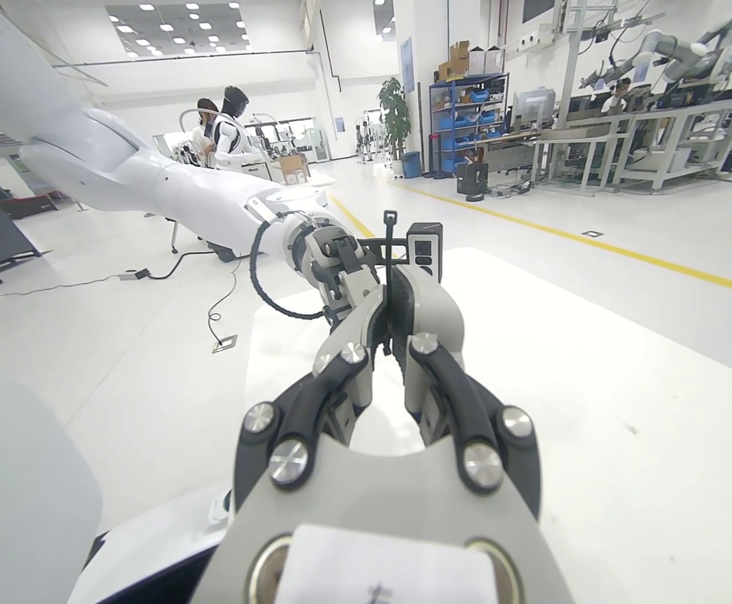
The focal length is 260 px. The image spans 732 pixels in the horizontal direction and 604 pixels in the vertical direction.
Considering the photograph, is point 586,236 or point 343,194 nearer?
point 586,236

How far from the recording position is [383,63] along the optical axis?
19.341ft

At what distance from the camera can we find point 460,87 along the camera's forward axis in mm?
4089

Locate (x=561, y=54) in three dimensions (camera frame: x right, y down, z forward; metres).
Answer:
(2.464, -3.247, 3.617)

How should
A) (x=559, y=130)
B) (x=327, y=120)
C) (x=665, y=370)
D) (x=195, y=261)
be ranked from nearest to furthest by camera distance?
(x=665, y=370)
(x=195, y=261)
(x=559, y=130)
(x=327, y=120)

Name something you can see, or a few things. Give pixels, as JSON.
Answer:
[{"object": "zip tie", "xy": [389, 246]}]

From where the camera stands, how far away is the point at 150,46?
4747 mm

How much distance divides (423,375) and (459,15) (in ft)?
18.944

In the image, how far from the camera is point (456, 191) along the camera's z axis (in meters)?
3.982

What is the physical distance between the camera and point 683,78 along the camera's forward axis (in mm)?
2459

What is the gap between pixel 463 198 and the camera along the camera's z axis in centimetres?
361.4

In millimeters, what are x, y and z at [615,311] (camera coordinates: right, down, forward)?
(1234, 157, 1383)

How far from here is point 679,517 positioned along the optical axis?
211 mm

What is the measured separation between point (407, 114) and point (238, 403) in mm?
5260

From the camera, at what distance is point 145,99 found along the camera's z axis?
5015 millimetres

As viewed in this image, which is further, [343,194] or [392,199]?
[343,194]

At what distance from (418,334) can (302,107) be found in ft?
23.932

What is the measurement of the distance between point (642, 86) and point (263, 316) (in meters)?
4.395
